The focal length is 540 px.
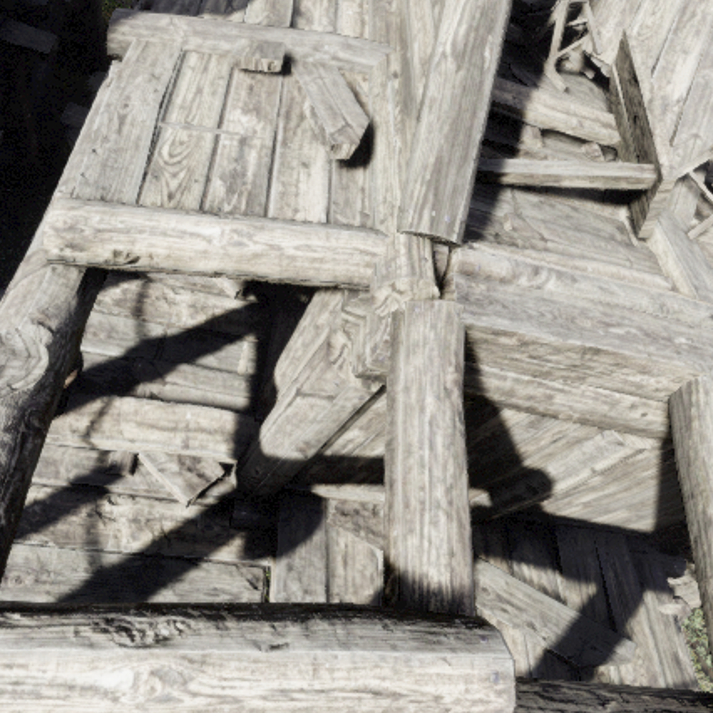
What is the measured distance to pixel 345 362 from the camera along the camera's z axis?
12.6 ft

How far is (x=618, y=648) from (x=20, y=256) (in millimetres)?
9503

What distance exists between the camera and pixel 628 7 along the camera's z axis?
5.46 m

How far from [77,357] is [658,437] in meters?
4.83

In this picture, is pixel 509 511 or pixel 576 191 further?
pixel 509 511

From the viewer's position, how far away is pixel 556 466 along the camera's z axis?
496 cm

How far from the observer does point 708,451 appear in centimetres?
374

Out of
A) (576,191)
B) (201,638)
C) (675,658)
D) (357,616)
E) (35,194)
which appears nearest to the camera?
(201,638)

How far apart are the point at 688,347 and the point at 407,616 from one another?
287 cm

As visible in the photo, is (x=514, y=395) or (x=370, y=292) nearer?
(x=370, y=292)

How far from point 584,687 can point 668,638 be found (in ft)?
12.3

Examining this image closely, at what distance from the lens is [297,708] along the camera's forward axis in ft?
6.81

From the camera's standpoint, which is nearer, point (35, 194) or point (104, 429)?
point (104, 429)

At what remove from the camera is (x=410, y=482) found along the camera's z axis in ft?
9.33

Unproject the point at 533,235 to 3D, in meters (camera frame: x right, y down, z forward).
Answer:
(1.35, -0.95, 4.17)

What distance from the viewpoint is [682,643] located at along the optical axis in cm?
633

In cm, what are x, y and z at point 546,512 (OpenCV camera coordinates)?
(206, 169, 612)

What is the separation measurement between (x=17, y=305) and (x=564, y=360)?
3523 mm

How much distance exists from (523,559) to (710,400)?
9.89 feet

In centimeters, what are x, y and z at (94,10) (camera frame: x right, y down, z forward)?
(-578, -762, 1106)

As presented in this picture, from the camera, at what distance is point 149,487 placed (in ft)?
16.8

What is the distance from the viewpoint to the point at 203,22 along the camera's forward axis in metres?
4.31

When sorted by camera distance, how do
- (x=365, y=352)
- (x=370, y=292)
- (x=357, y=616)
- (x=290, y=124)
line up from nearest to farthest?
(x=357, y=616), (x=370, y=292), (x=365, y=352), (x=290, y=124)
